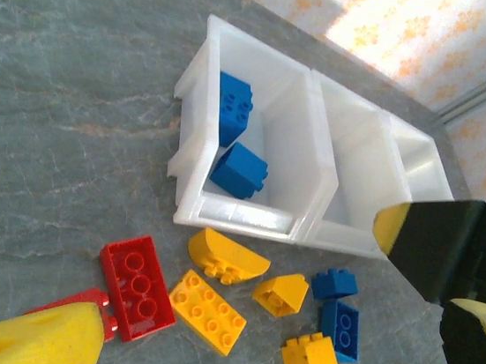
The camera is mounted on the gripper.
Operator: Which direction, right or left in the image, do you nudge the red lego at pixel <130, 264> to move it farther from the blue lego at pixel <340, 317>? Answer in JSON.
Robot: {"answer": "left"}
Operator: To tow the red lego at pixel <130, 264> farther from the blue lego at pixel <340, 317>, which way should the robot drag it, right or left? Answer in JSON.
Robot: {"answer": "left"}
